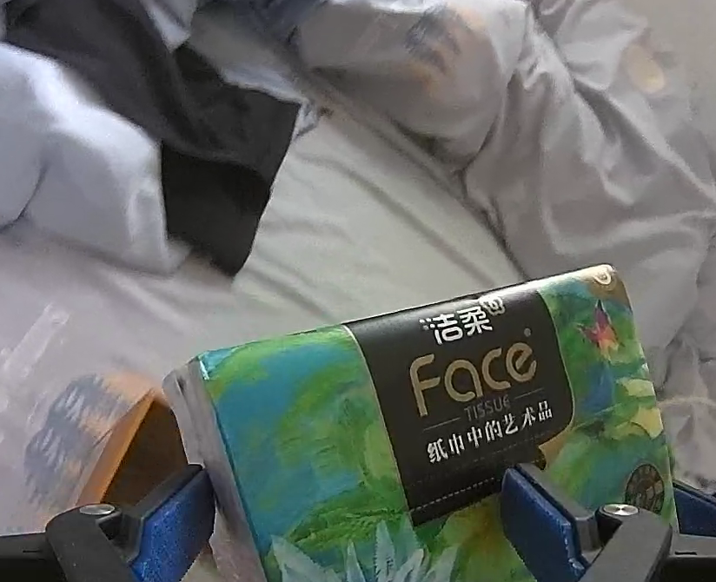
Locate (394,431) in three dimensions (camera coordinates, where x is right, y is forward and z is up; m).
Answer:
(0.007, 0.128, -0.028)

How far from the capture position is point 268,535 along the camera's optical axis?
0.115 m

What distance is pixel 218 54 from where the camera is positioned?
76.4cm

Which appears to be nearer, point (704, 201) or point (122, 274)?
point (122, 274)

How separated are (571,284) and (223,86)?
2.050 ft

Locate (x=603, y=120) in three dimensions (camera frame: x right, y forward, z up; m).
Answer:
(0.390, 0.965, 0.277)

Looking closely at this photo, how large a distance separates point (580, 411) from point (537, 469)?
0.028 m

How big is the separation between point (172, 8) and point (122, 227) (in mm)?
294

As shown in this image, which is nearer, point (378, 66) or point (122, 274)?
point (122, 274)

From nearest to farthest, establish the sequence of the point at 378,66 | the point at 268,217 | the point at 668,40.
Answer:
the point at 268,217, the point at 378,66, the point at 668,40

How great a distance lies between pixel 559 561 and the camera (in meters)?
0.105

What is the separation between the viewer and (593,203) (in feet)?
3.042

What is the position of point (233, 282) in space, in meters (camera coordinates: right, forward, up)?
(-0.113, 0.587, 0.008)

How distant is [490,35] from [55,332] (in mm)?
724

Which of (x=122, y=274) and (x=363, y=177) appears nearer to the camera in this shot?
(x=122, y=274)

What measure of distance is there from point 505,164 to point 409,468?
865 millimetres

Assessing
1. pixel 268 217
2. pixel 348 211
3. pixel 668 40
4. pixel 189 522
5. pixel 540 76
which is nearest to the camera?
pixel 189 522

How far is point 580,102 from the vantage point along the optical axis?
95.4cm

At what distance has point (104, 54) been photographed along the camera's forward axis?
0.514m

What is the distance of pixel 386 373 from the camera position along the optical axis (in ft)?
0.429

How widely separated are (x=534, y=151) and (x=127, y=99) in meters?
0.614

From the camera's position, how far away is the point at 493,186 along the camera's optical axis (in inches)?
37.23

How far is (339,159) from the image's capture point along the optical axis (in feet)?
2.644
